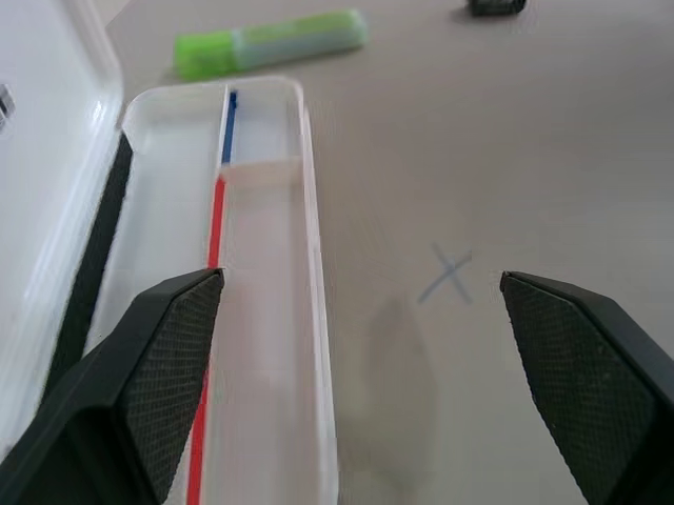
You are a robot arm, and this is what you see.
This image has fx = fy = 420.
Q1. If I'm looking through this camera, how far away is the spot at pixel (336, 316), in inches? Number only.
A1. 6.0

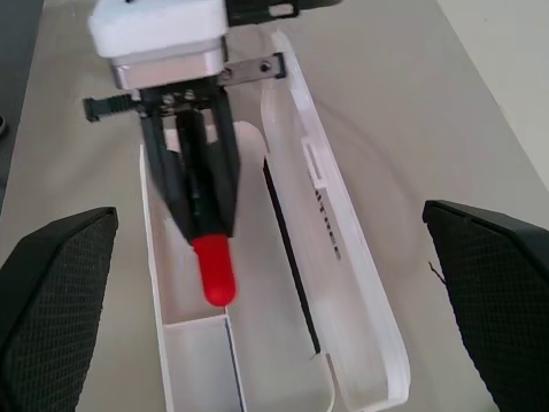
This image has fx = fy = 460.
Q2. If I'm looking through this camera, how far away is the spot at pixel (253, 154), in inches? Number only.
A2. 12.8

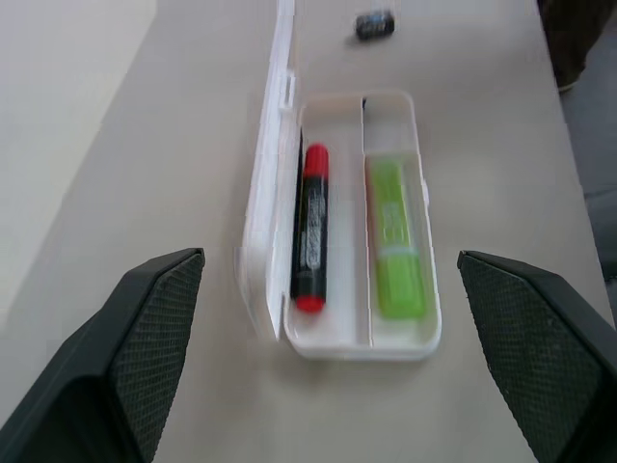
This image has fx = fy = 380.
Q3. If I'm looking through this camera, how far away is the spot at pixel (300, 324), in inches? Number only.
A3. 8.7

